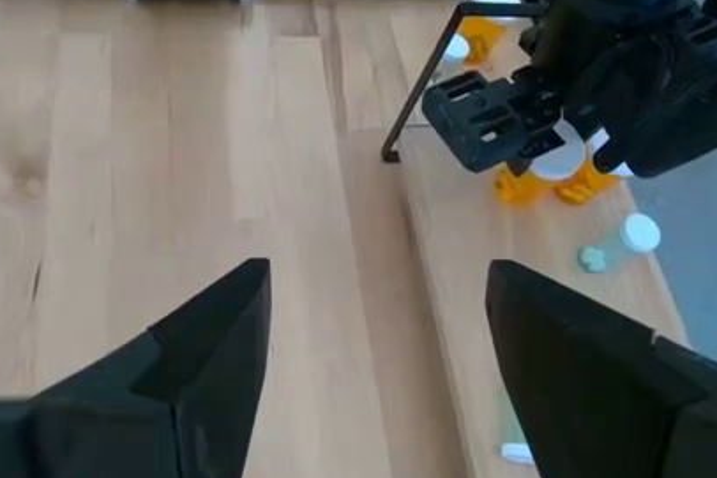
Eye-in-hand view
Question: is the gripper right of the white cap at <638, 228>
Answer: no

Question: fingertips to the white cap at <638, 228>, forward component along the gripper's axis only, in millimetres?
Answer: about 264 mm

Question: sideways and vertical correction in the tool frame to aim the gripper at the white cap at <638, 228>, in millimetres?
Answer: 208 mm to the right, then 110 mm down

